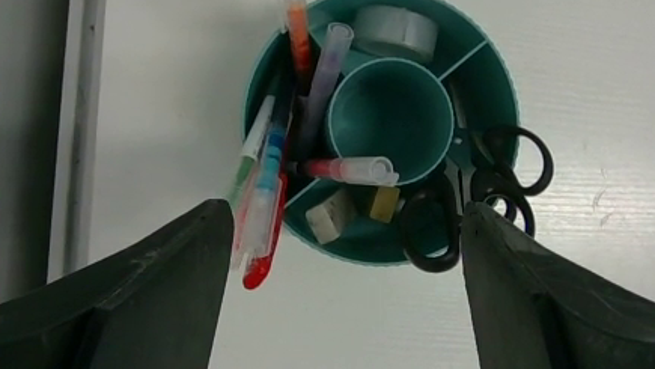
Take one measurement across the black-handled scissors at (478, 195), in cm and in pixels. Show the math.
Actual span ≈ 5.5 cm
Edges: (431, 176), (534, 218)
Apparent span = √((534 - 431)² + (218 - 176)²) = 111 px
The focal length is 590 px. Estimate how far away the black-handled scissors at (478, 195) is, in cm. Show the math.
Distance = focal length × actual span / apparent span = 590 × 5.5 / 111 = 29.2 cm
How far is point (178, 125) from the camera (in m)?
0.39
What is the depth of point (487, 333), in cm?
12.1
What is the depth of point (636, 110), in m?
0.43
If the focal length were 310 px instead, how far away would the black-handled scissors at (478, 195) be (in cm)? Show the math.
Distance = focal length × actual span / apparent span = 310 × 5.5 / 111 = 15.4 cm
